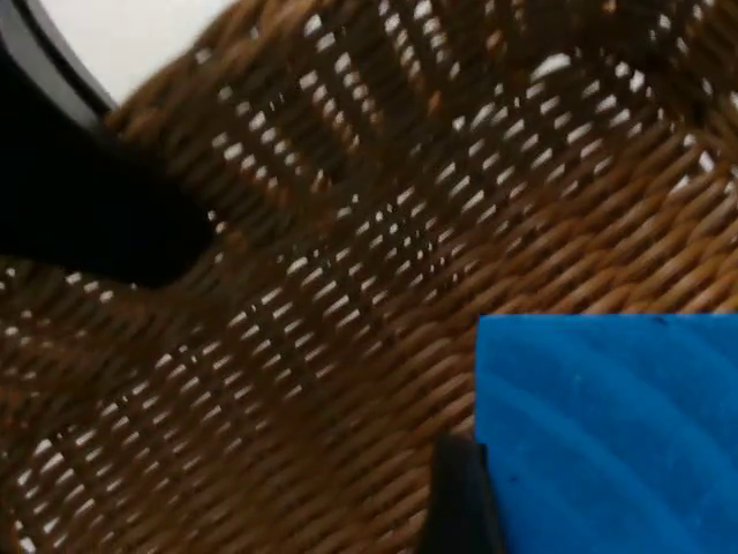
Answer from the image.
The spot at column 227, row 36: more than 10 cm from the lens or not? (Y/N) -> Y.
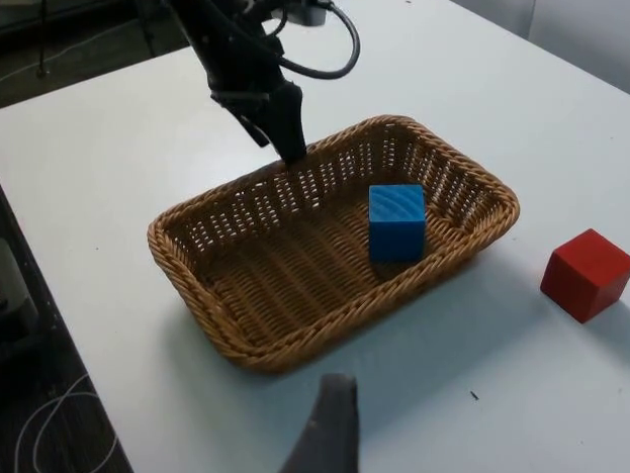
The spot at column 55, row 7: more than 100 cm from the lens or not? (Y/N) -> Y.
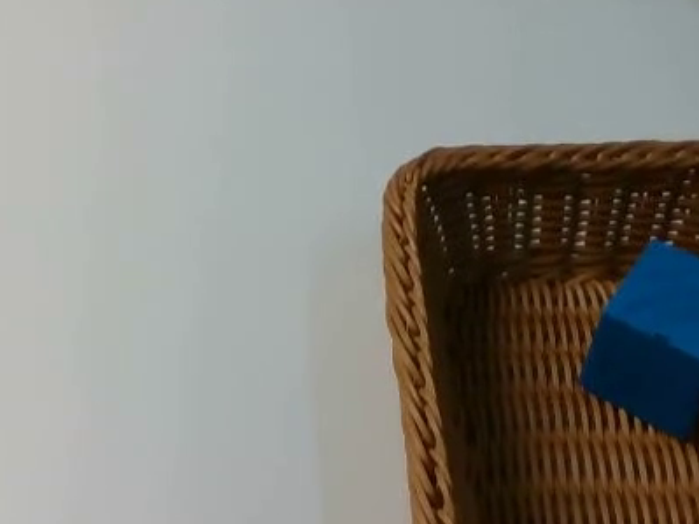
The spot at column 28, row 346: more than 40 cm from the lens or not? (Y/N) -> Y.
